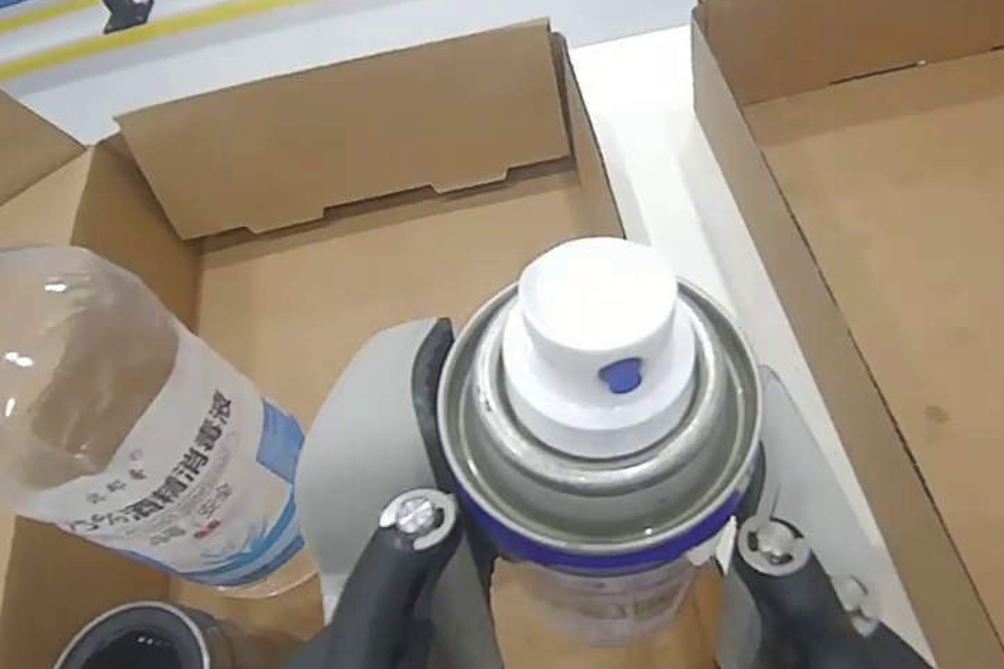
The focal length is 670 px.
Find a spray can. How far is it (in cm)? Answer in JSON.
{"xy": [600, 395], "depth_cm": 8.9}
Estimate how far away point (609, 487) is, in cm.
9.3
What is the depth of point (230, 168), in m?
0.313
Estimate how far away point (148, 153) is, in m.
0.300
